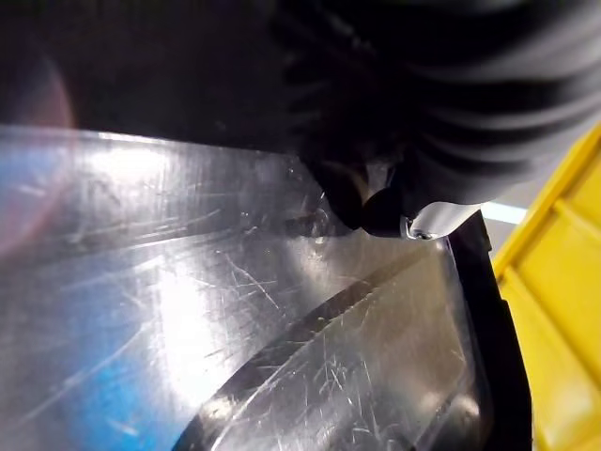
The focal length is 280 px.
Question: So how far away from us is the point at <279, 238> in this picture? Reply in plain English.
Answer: Close to 10.4 cm.

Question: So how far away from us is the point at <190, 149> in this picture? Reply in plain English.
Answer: Close to 7.7 cm.

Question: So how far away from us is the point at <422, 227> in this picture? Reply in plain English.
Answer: Close to 9.4 cm.

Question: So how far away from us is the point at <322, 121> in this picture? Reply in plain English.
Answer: Close to 9.2 cm.

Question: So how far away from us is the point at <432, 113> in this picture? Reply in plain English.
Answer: Close to 6.1 cm.

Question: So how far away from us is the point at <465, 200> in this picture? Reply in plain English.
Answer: Close to 8.1 cm.

